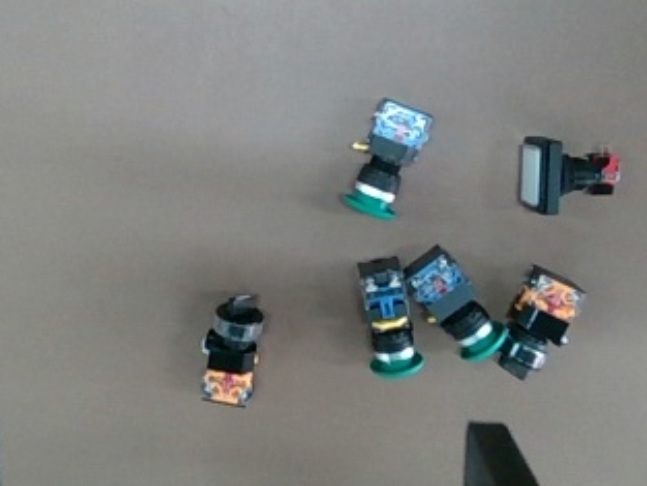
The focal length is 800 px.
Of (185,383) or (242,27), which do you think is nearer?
(242,27)

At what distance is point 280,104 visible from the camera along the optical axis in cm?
55.2

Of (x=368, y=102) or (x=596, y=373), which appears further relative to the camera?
(x=596, y=373)

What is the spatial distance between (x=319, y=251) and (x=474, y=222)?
11.2cm

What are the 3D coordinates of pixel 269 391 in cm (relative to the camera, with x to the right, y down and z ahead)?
(-4.1, 10.9, 60.9)

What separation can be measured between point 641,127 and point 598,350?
166 mm

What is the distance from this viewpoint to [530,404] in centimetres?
61.5

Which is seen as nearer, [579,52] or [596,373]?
[579,52]

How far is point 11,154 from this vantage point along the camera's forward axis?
1.834 ft

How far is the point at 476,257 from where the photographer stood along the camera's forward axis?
584mm

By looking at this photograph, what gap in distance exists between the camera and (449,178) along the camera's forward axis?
56.8 centimetres

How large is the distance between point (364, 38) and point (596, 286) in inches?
9.64

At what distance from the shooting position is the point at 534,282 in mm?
574

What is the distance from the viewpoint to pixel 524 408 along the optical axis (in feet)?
2.02

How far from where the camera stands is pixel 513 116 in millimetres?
557

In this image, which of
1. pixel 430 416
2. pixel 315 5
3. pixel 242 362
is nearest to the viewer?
pixel 315 5

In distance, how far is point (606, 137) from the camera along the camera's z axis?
562mm

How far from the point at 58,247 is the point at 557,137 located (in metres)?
0.36

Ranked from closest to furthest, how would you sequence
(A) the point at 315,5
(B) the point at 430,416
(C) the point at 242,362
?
(A) the point at 315,5 < (C) the point at 242,362 < (B) the point at 430,416

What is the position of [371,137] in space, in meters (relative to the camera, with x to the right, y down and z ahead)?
(0.032, -0.072, 0.539)

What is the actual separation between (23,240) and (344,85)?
10.13 inches

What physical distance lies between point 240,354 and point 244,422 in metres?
0.07

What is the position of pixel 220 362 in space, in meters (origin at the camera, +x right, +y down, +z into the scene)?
(-0.073, 0.083, 0.576)
